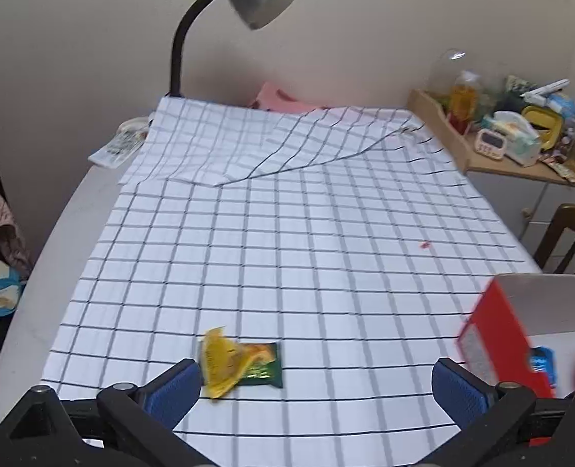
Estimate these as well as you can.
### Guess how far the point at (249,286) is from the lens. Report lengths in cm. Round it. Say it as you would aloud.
Forty-six centimetres.

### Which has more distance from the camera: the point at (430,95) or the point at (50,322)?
The point at (430,95).

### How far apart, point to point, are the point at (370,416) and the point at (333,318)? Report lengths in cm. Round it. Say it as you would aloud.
Thirteen centimetres.

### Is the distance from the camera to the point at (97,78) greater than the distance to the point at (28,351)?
Yes.

